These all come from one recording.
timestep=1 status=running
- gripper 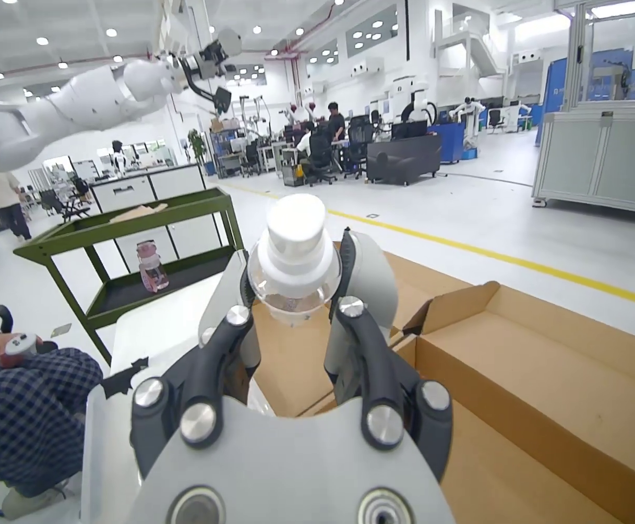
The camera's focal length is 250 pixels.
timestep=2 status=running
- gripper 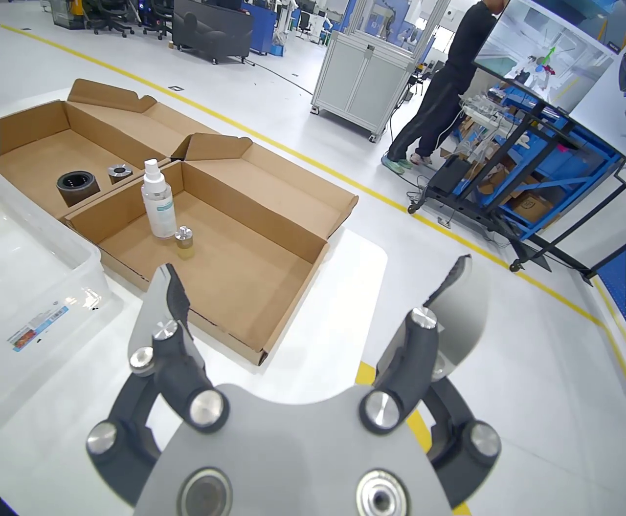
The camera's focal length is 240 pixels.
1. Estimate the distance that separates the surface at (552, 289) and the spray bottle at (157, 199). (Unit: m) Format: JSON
{"answer_m": 2.74}
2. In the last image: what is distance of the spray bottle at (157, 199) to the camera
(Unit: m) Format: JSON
{"answer_m": 0.34}
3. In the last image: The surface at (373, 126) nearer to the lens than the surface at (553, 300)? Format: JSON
{"answer": false}
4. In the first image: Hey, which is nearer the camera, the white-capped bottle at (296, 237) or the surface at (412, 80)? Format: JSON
{"answer": "white-capped bottle at (296, 237)"}
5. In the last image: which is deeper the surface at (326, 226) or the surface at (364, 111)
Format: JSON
{"answer": "surface at (364, 111)"}
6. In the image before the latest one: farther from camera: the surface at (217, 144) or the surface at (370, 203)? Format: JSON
{"answer": "surface at (217, 144)"}
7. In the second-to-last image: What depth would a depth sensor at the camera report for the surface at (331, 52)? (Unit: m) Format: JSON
{"answer_m": 5.46}
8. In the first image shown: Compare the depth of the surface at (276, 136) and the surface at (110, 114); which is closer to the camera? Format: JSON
{"answer": "surface at (110, 114)"}
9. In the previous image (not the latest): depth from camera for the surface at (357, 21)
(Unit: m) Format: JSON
{"answer_m": 4.75}
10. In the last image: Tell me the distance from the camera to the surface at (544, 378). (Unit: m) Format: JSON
{"answer_m": 1.17}
